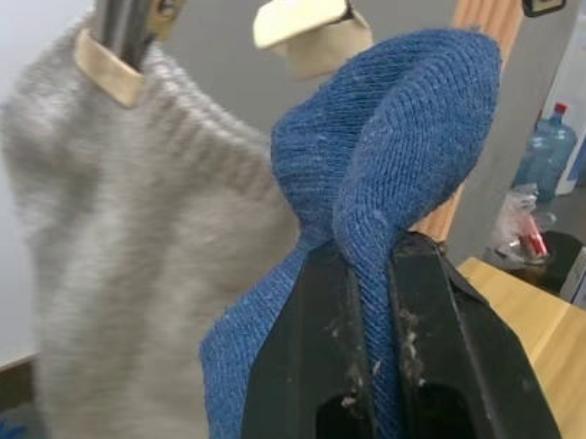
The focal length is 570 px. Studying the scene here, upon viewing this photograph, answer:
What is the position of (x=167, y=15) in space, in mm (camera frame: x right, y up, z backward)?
(-31, 51, -144)

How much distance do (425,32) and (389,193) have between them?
34 mm

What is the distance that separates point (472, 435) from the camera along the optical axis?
6.0 cm

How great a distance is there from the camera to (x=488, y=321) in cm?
7.4

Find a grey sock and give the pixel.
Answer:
(113, 295)

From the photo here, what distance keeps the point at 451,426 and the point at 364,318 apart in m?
0.020

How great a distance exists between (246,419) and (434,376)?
0.90 inches

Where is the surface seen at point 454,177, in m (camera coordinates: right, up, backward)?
(0.028, 0.007, -0.098)

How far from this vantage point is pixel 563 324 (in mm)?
429

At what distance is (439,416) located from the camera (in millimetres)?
63

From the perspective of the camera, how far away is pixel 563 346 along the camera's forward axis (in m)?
0.411

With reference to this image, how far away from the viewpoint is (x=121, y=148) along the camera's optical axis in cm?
17.0

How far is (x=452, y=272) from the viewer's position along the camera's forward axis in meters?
0.085

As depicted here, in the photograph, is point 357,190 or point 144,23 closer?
point 357,190

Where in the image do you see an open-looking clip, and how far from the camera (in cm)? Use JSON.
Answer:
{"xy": [307, 15], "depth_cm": 13.8}

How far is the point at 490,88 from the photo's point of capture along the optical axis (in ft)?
0.334

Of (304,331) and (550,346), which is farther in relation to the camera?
(550,346)

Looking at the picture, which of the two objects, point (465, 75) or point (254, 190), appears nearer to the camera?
point (465, 75)
